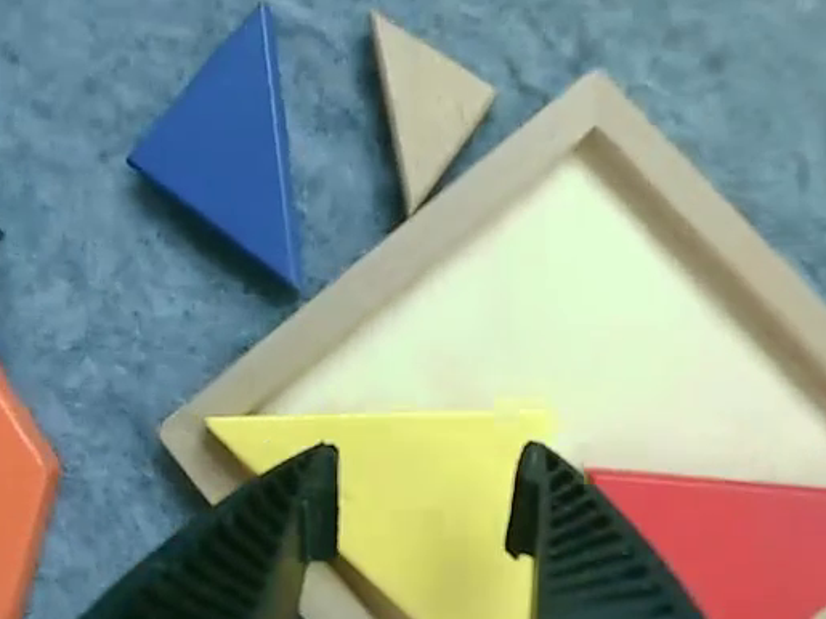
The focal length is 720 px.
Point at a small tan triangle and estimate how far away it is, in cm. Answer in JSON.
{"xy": [422, 98], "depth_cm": 15.3}
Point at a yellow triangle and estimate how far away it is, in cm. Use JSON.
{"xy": [414, 579], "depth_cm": 14.0}
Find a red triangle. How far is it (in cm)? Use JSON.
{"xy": [751, 562], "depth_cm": 13.9}
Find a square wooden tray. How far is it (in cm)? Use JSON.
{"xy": [390, 255], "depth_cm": 14.9}
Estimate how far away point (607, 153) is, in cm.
15.4
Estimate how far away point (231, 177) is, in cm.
15.1
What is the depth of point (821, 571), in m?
0.14
